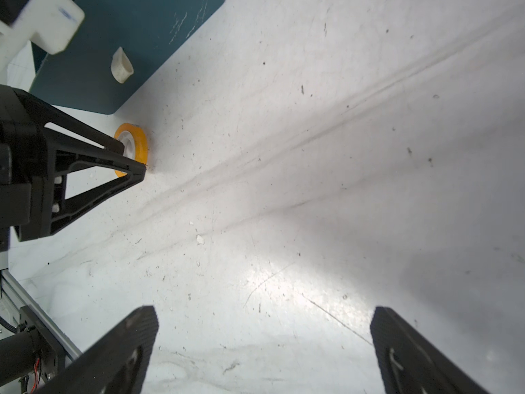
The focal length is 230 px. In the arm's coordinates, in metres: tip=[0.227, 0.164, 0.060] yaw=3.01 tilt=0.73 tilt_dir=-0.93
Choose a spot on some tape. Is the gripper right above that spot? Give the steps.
Tape: at (142, 143)
Where the gripper would land: (309, 283)
Error right in the picture ≈ -0.162 m
Error up in the picture ≈ 0.094 m
Picture right, in the arm's axes = (cos(yaw), sin(yaw)) = (cos(3.01), sin(3.01)) = (-0.991, 0.131)
Picture up, in the arm's axes = (-sin(yaw), cos(yaw)) = (-0.131, -0.991)
Move = error right × picture right + error up × picture up = -0.162 × (-0.991, 0.131) + 0.094 × (-0.131, -0.991) = (0.148, -0.114) m
Target = tip + move = (0.227, 0.164) + (0.148, -0.114) = (0.375, 0.050) m
Distance to move = √(0.148² + (-0.114)²) = 0.187 m
Lined up (within 0.02 m)? 0.187 ≥ 0.02, so no
